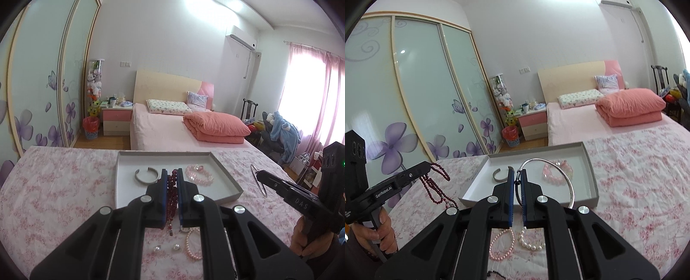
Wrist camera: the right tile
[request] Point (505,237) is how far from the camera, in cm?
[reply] 20.9 centimetres.
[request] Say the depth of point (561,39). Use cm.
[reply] 161.5 centimetres.
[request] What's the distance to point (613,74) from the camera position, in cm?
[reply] 157.0 centimetres.
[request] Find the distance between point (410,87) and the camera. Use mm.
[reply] 814 millimetres.
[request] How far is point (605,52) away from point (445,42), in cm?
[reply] 245.7 centimetres.
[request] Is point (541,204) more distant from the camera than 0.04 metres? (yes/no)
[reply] Yes.
